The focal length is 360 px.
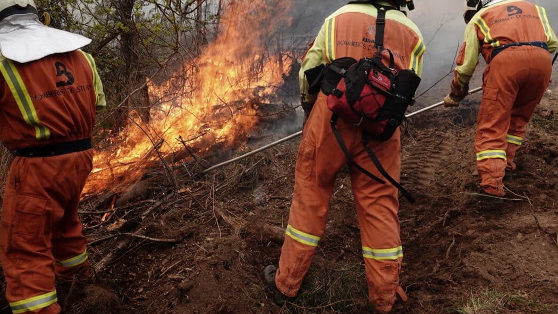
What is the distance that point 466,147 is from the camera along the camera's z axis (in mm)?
5035

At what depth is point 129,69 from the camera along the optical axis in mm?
6498

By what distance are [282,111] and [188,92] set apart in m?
1.65

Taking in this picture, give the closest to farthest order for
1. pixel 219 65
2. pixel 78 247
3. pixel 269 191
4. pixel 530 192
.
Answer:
pixel 78 247
pixel 530 192
pixel 269 191
pixel 219 65

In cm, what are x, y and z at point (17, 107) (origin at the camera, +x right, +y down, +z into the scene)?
(-162, -31, 232)

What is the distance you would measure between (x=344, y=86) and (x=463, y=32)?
1041cm

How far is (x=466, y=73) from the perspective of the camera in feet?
12.5

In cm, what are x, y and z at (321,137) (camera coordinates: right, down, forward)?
(30, -13, 248)

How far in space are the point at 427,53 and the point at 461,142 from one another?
5721 mm

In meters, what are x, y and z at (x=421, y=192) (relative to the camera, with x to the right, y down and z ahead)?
(1.69, 0.42, 4.22)

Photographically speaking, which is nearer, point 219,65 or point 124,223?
point 124,223

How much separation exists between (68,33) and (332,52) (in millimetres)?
1879

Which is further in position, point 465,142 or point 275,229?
point 465,142

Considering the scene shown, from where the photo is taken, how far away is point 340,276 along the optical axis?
9.25 ft

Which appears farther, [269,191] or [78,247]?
[269,191]

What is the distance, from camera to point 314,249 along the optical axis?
258 cm

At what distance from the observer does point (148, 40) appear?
596 centimetres

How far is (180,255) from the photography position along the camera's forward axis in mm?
3452

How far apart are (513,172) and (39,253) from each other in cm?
456

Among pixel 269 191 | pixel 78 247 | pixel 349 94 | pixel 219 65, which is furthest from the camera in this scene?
pixel 219 65

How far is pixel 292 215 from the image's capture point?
8.68 ft

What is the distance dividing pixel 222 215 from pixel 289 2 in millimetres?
6869

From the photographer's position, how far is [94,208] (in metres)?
4.17
